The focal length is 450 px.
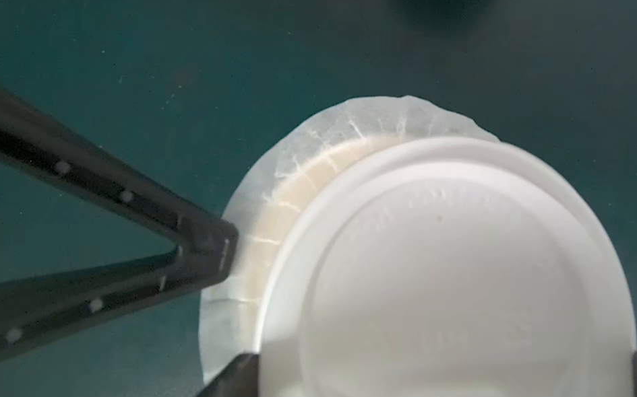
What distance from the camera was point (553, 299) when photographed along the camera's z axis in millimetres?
98

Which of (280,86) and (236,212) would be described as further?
(280,86)

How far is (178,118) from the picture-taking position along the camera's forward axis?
36.0cm

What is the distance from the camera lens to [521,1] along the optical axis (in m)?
0.327

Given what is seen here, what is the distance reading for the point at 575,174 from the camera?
0.990ft

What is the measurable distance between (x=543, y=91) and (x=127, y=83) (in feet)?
1.031

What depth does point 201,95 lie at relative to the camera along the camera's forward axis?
14.19 inches

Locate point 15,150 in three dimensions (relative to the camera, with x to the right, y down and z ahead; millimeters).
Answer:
(-63, -11, 116)

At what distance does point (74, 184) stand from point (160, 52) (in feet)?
0.908

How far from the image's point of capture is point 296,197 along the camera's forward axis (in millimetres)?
147

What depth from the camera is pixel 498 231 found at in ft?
0.331

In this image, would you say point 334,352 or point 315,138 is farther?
point 315,138

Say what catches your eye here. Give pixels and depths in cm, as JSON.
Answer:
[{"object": "white lid", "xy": [441, 323], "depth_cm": 10.3}]

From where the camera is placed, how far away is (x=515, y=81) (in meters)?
0.319

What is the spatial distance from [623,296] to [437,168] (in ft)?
0.169

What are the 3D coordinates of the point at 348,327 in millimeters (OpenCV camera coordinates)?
(8, 26, 106)

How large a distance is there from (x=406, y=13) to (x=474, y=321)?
0.964ft

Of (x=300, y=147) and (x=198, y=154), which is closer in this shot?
(x=300, y=147)
